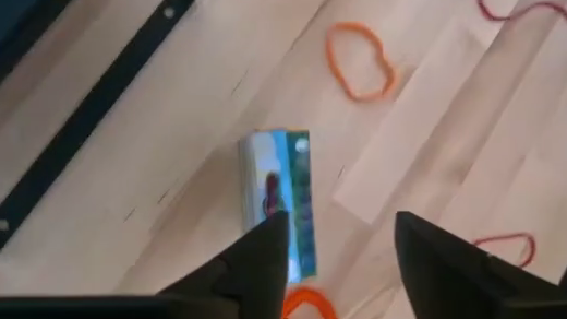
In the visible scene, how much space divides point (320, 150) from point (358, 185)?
42 millimetres

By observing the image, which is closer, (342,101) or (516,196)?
(342,101)

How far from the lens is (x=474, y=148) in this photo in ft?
0.973

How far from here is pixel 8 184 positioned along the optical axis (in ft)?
0.756

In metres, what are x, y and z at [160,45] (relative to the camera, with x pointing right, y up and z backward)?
(-0.083, 0.077, -0.249)

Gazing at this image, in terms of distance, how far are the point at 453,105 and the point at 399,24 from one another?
8.2cm

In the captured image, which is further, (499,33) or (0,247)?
(499,33)

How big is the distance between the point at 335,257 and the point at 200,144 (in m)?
0.132

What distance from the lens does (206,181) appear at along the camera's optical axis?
25.3 centimetres

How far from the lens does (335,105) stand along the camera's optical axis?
0.272m

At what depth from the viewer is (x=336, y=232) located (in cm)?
27.0

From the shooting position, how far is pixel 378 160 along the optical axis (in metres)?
0.279

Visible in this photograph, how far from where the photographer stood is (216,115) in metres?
0.255

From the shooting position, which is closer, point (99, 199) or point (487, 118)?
point (99, 199)

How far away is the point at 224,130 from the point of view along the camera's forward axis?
0.256m

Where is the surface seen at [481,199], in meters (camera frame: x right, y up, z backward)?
(0.175, -0.035, -0.297)

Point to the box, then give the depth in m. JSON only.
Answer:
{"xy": [282, 197], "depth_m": 0.165}

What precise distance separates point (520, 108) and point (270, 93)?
0.758 feet
